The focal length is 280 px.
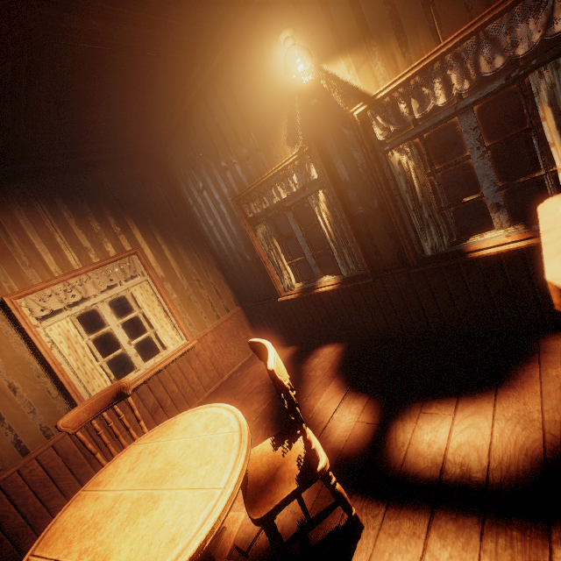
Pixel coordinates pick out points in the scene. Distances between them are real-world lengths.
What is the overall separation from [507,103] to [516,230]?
44.1 feet

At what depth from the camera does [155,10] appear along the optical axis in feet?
8.04

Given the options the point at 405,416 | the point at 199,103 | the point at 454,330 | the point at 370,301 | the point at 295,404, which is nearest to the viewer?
the point at 295,404

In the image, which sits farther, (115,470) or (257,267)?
(257,267)

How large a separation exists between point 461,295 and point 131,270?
160 inches

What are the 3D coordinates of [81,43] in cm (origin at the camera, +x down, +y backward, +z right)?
(-204, -241, -171)

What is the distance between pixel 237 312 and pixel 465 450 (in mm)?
3785

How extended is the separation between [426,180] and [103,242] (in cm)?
396

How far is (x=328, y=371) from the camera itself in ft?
11.2

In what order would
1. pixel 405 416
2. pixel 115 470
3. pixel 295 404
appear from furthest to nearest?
pixel 405 416, pixel 115 470, pixel 295 404

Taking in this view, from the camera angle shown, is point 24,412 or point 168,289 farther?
point 168,289

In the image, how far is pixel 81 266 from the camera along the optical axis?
360 cm

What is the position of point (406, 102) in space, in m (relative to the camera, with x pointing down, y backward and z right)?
(-1.47, -2.32, 1.04)

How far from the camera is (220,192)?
4.20 m

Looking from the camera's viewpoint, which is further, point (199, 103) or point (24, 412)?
point (199, 103)

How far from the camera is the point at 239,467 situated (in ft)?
4.79

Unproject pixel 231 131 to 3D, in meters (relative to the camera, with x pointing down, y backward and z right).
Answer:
(-1.90, -3.60, -0.62)

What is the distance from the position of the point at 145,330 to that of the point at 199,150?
22.7m

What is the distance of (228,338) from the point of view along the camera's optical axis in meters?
4.78

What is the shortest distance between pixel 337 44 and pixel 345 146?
0.84m

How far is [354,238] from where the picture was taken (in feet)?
10.2

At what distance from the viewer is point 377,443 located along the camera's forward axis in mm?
2172

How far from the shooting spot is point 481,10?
1.91m
